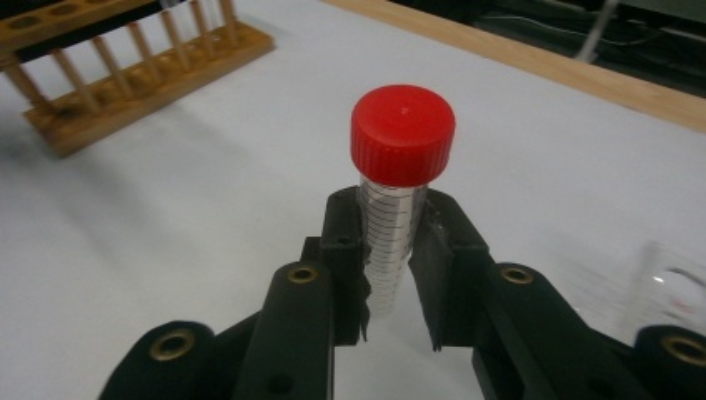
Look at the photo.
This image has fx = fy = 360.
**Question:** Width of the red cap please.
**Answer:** 1.7 cm

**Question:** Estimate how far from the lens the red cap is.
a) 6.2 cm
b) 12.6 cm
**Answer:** a)

